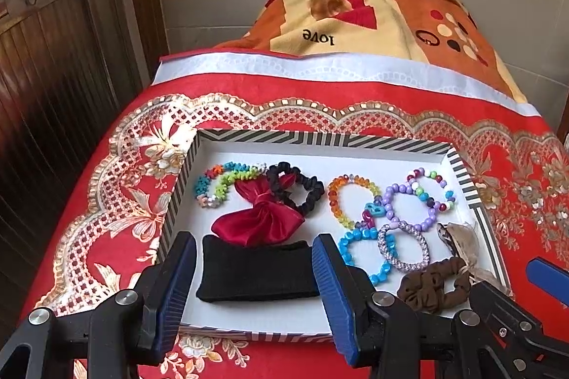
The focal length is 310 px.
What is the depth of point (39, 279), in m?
0.251
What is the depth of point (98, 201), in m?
0.325
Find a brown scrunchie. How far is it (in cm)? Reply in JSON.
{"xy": [422, 288], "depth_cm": 21.8}
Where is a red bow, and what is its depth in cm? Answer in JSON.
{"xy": [269, 223], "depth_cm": 27.5}
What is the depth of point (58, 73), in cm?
42.2
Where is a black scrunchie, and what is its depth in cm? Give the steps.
Location: (312, 186)
Edges: (267, 170), (316, 201)
Apparent size = √((316 − 267)² + (201 − 170)²) = 58 px
True size ≈ 6.1 cm
Distance from the camera = focal length × true size / apparent size = 310 × 6.1 / 58 = 32.6 cm
